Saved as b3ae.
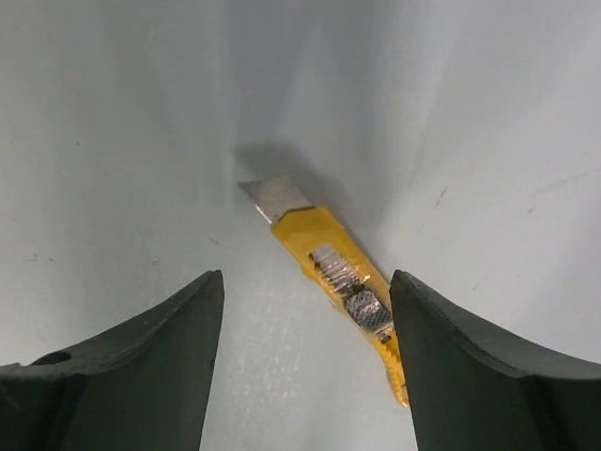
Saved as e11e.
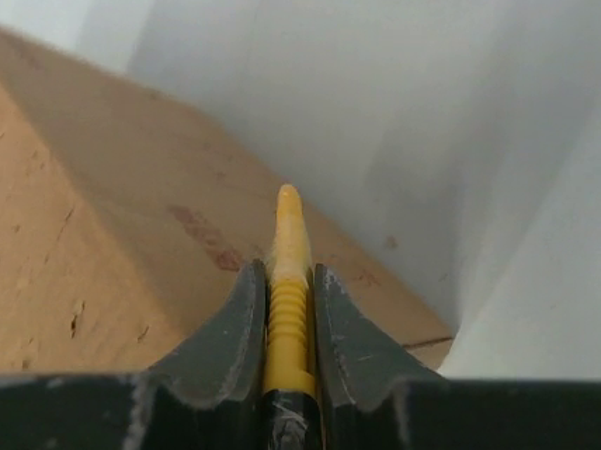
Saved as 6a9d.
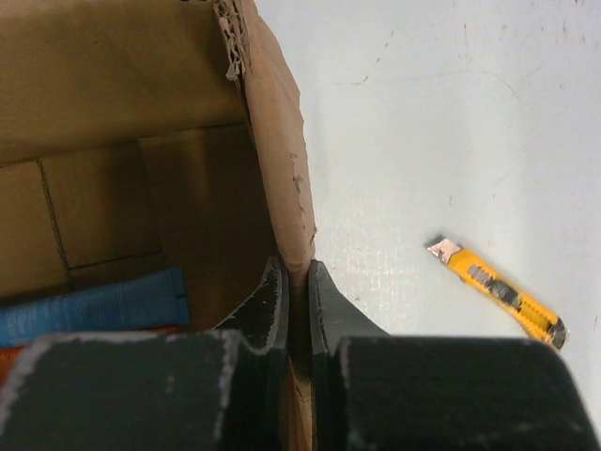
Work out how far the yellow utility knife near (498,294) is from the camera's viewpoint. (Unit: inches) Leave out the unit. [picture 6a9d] 12.7
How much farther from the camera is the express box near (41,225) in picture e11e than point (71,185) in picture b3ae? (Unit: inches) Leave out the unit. 1.1
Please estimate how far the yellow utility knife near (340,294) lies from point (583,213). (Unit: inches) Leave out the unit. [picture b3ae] 4.4
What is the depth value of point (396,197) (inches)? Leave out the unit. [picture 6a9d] 12.6
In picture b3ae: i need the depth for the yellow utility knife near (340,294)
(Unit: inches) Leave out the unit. 6.6
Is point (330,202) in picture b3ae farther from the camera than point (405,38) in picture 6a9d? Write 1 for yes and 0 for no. 0
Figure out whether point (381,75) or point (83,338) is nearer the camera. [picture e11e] point (83,338)
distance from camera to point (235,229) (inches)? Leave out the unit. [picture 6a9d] 11.2
